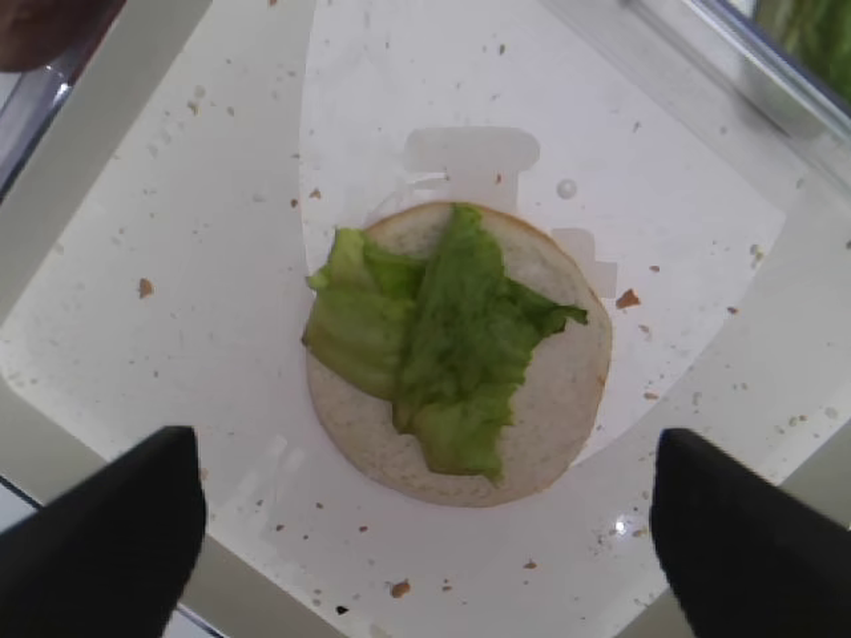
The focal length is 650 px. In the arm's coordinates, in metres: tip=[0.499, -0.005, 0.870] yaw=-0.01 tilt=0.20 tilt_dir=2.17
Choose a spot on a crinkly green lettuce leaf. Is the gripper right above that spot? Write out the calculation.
Crinkly green lettuce leaf: at (432, 339)
Spot straight below the gripper: (454, 362)
Offset right in the image ≈ -0.007 m
Offset up in the image ≈ 0.006 m
Image right, in the arm's axes = (cos(yaw), sin(yaw)) = (cos(-0.01), sin(-0.01)) = (1.000, -0.010)
Image up, in the arm's axes = (-sin(yaw), cos(yaw)) = (0.010, 1.000)
Move = offset right × image right + offset up × image up = -0.007 × (1.000, -0.010) + 0.006 × (0.010, 1.000) = (-0.007, 0.006) m
Target = tip + move = (0.499, -0.005) + (-0.007, 0.006) = (0.492, 0.001) m
Length of the move = √((-0.007)² + 0.006²) = 0.009 m
Lined up (within 0.02 m)? 0.009 < 0.02, so yes
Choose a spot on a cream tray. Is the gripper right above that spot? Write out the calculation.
Cream tray: at (173, 239)
Spot straight below the gripper: (454, 362)
Offset right in the image ≈ -0.093 m
Offset up in the image ≈ 0.030 m
Image right, in the arm's axes = (cos(yaw), sin(yaw)) = (cos(-0.01), sin(-0.01)) = (1.000, -0.010)
Image up, in the arm's axes = (-sin(yaw), cos(yaw)) = (0.010, 1.000)
Move = offset right × image right + offset up × image up = -0.093 × (1.000, -0.010) + 0.030 × (0.010, 1.000) = (-0.093, 0.031) m
Target = tip + move = (0.499, -0.005) + (-0.093, 0.031) = (0.406, 0.026) m
Length of the move = √((-0.093)² + 0.031²) = 0.098 m
Lined up (within 0.02 m)? 0.098 ≥ 0.02, so no
